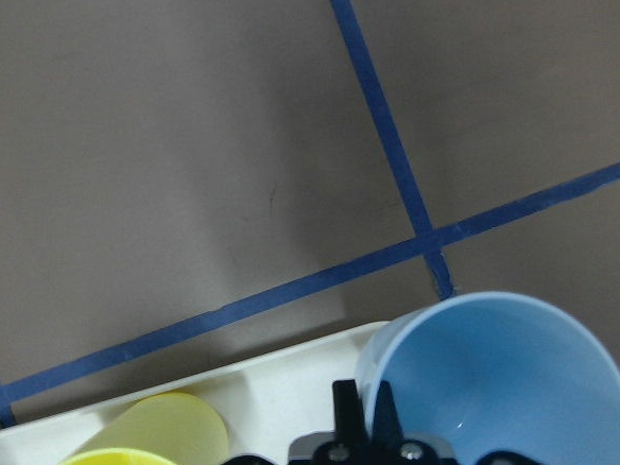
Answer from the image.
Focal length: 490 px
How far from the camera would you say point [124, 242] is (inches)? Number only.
10.2
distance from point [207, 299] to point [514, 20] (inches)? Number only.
8.7
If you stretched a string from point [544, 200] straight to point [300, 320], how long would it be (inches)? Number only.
5.8
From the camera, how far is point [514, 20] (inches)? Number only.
10.3
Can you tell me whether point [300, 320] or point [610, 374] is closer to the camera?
point [610, 374]
